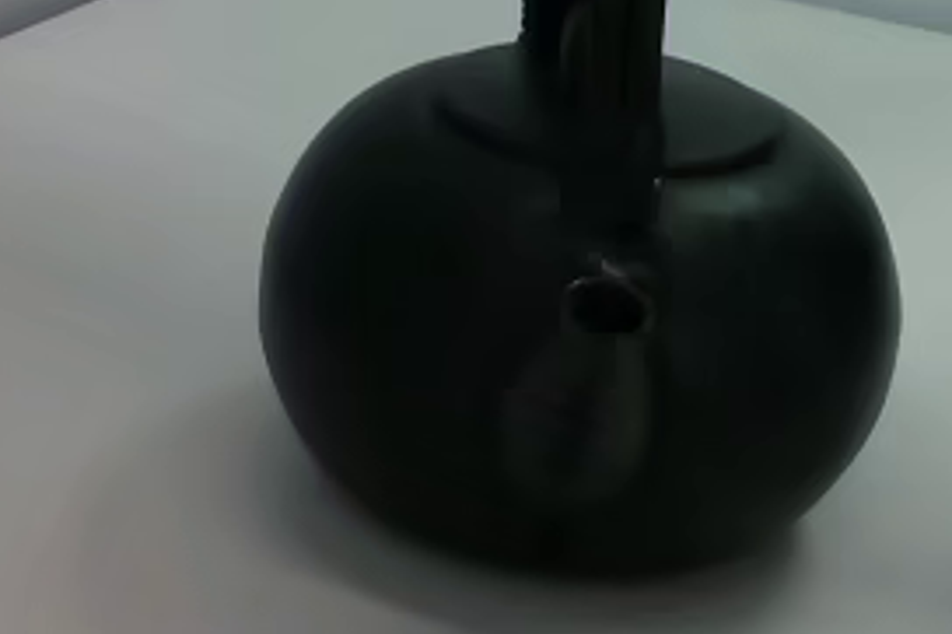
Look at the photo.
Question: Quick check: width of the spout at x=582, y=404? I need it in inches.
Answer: 0.9 in

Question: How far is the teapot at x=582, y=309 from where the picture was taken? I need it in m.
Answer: 0.383 m

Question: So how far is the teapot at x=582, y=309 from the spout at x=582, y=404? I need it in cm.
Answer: 1.8 cm

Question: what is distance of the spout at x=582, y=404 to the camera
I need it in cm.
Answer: 38.5 cm

